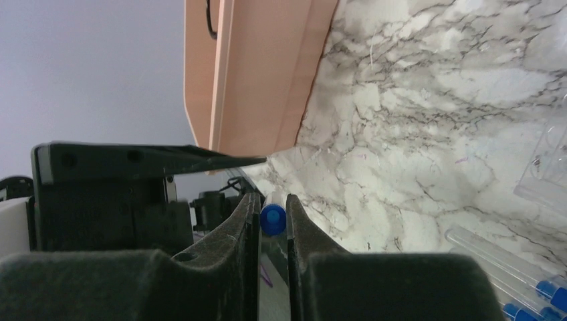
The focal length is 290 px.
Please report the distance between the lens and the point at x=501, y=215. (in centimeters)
20.9
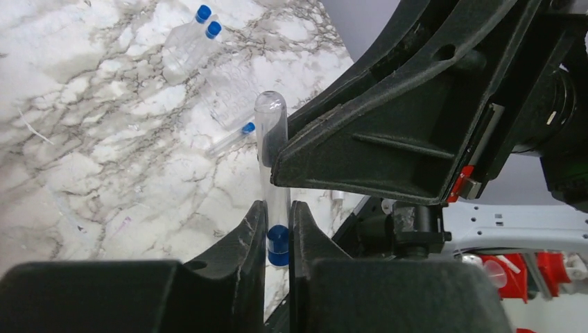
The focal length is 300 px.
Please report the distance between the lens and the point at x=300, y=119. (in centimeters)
12.9
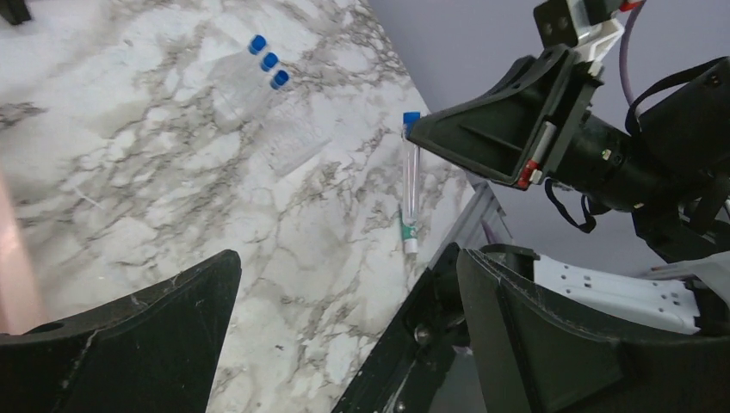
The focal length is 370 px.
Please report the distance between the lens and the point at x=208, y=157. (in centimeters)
37.6
